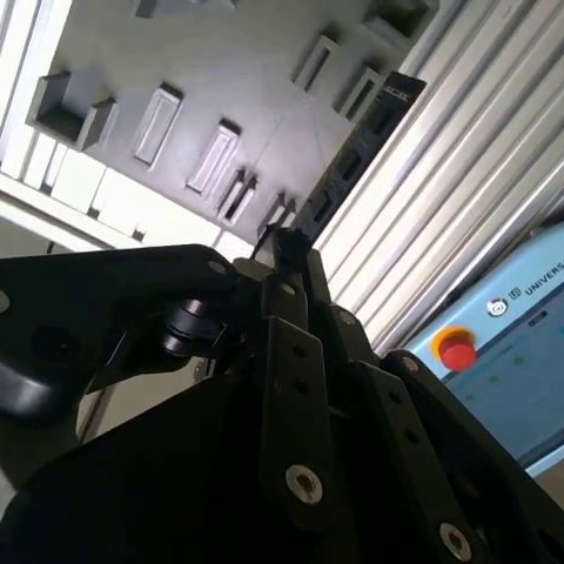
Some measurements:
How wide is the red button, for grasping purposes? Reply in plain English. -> The physical width of the red button comes out to 2.6cm.
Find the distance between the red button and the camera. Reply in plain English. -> The red button lies at roughly 38.3cm from the camera.
